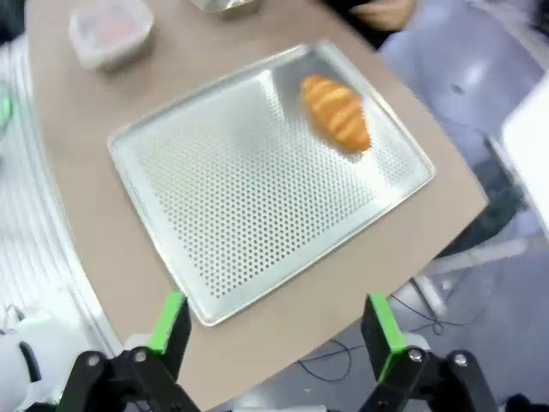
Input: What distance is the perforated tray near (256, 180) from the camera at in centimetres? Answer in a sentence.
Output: In camera coordinates, the perforated tray near (256, 180) has a depth of 42.2 cm.
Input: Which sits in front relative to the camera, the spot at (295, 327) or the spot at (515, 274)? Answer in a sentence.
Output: Measured from the camera, the closer of the spot at (295, 327) and the spot at (515, 274) is the spot at (295, 327).
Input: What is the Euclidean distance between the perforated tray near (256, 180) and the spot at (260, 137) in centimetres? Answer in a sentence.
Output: The distance of the perforated tray near (256, 180) from the spot at (260, 137) is about 6.7 cm.
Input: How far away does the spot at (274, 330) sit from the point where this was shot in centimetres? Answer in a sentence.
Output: The camera is separated from the spot at (274, 330) by 37.6 cm.
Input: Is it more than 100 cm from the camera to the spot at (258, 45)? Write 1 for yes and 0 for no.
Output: 0
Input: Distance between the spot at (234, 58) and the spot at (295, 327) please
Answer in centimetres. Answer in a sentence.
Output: The distance separating the spot at (234, 58) and the spot at (295, 327) is roughly 43.0 cm.
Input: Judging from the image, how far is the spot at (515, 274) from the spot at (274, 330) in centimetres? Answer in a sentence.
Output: The direct distance between the spot at (515, 274) and the spot at (274, 330) works out to 169.9 cm.
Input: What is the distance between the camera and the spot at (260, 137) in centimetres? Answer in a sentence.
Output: Relative to the camera, the spot at (260, 137) sits at a depth of 44.1 cm.
